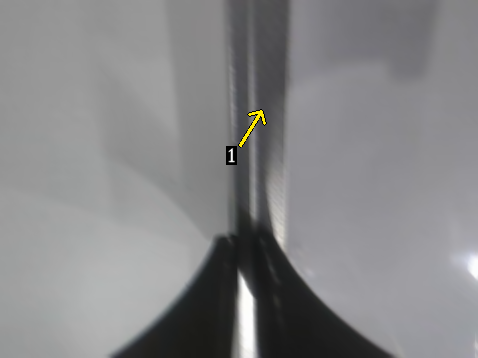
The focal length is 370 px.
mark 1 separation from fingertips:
5.4 cm
